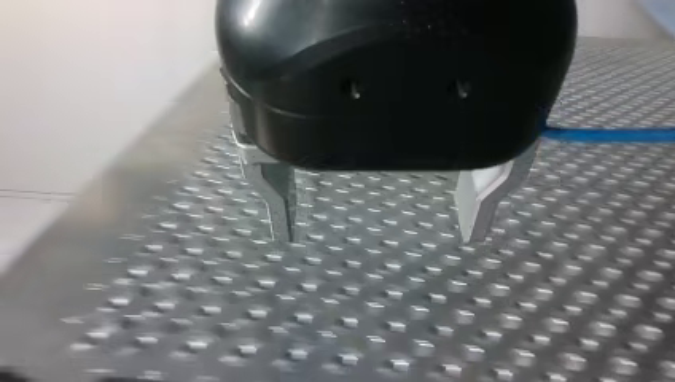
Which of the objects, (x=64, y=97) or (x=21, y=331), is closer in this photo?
(x=21, y=331)

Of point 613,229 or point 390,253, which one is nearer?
point 390,253

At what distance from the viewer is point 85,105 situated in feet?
4.377

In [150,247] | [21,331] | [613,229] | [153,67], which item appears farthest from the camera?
[153,67]

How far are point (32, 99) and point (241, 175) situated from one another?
131.7 centimetres

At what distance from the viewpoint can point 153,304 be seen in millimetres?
211

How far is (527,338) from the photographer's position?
0.669 feet

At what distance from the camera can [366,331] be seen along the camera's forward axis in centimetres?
20.3

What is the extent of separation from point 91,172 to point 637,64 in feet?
4.609

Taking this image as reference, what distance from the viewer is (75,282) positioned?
0.221 meters

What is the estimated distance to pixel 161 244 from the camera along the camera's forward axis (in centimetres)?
24.8

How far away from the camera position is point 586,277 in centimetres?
24.0

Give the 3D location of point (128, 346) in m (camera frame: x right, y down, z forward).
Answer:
(-0.085, 0.055, 0.191)

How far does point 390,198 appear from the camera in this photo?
29.7cm

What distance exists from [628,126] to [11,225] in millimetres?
1536

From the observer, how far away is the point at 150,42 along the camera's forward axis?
1208mm

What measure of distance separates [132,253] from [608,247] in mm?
249

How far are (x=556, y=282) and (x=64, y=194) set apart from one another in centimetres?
159.0

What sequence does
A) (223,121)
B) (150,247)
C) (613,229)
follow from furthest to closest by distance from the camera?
(223,121) → (613,229) → (150,247)

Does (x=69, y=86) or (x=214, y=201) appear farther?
(x=69, y=86)

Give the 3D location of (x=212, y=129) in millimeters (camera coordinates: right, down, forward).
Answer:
(-101, -59, 374)

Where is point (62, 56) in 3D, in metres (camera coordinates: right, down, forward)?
(-0.726, -0.388, 1.257)

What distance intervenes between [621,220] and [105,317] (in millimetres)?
279
